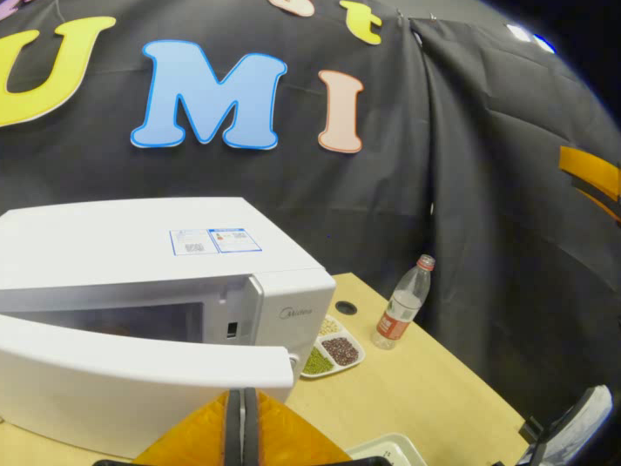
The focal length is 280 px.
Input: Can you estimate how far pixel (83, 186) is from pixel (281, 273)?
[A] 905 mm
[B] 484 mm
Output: [B]
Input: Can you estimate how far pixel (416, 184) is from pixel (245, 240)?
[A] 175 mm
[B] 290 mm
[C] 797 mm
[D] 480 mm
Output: [C]
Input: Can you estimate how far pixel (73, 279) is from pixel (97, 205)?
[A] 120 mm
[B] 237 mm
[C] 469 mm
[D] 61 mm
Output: [B]
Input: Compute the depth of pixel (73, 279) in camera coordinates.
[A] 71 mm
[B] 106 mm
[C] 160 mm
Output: [C]
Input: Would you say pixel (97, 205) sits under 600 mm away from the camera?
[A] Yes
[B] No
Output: [A]
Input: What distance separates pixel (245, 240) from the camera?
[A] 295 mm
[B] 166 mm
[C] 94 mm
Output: [A]
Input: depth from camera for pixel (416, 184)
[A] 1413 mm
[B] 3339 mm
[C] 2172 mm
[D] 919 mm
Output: [D]
